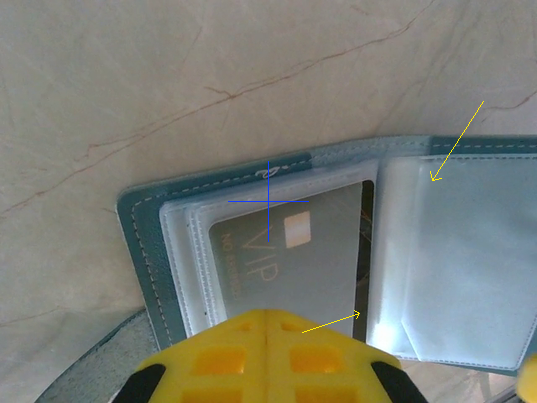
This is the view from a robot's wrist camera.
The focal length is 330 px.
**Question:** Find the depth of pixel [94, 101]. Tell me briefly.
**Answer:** Maybe 7.7 centimeters.

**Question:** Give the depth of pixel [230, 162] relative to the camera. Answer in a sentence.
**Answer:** It's roughly 9.6 centimeters from the lens.

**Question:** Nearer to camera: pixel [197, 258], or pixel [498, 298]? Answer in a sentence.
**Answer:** Pixel [197, 258] is closest.

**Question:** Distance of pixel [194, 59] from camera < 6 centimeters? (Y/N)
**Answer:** N

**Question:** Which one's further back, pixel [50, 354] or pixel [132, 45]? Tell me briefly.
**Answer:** Farther: pixel [50, 354]

